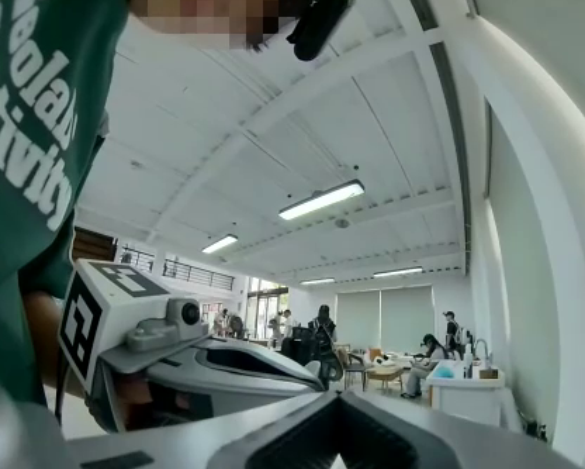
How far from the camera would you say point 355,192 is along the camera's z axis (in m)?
2.167

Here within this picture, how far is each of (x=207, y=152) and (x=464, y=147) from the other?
2592 mm

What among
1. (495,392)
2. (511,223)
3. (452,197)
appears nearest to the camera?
(495,392)

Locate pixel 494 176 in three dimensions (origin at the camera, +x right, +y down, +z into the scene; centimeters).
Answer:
(163.0, -59.5, 132.6)

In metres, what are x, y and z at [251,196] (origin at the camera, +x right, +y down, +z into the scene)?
(-0.565, -0.518, 3.024)

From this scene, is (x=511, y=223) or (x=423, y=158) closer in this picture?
(x=511, y=223)

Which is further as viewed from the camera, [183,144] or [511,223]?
[183,144]

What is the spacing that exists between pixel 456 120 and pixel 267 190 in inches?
86.84

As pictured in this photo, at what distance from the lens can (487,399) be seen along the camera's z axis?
62.0 cm

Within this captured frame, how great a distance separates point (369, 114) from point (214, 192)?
7.003 ft

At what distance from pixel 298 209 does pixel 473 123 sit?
1.913 meters

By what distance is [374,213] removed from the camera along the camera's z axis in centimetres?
278.8

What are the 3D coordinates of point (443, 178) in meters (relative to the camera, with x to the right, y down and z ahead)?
(1.679, -0.736, 2.098)

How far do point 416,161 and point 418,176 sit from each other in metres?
0.260

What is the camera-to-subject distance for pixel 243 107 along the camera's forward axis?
187.6 cm

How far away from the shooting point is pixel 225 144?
2119 mm

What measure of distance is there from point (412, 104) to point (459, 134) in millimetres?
490

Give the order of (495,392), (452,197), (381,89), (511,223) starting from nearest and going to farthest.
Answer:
1. (495,392)
2. (511,223)
3. (381,89)
4. (452,197)

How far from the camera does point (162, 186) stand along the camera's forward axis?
3.000m

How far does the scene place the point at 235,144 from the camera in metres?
2.075

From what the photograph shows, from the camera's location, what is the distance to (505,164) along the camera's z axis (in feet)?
3.228

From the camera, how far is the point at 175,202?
120.46 inches
